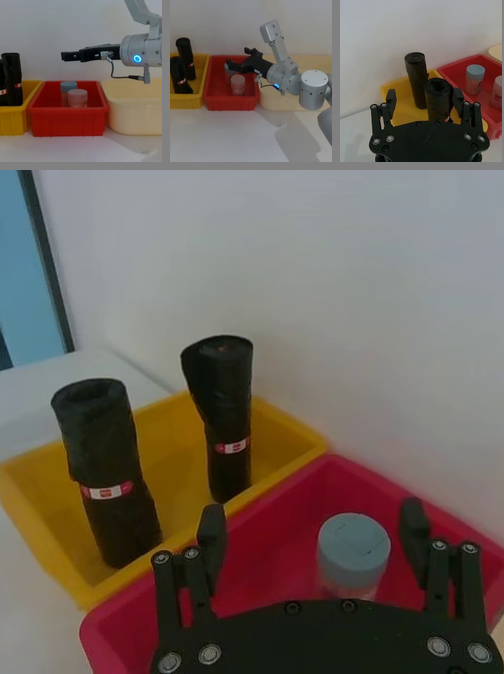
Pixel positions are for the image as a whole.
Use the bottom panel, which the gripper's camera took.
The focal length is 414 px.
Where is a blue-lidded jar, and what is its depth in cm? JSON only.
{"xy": [351, 549], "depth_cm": 27.5}
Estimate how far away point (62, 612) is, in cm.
30.7
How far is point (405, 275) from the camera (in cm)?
29.0
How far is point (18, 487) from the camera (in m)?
0.323
